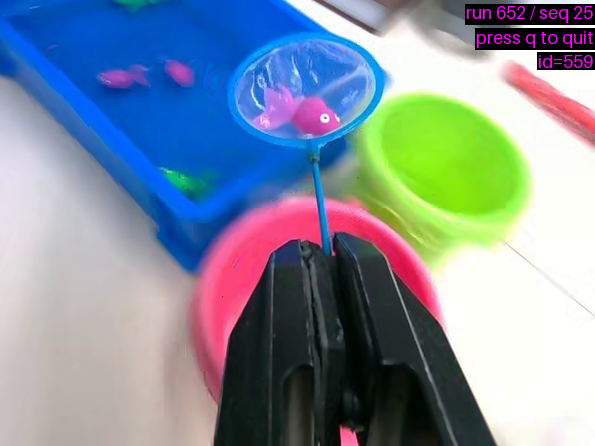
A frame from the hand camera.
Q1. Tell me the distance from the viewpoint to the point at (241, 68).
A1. 18.9 cm.

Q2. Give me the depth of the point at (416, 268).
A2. 19.0 cm.

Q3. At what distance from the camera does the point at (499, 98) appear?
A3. 44.3 cm.

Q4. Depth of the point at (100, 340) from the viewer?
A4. 21.7 cm.

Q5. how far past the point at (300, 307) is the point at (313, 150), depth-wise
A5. 11.0 cm.

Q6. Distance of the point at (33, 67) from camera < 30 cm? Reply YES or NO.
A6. YES.

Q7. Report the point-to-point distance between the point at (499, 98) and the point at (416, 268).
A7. 35.7 cm.

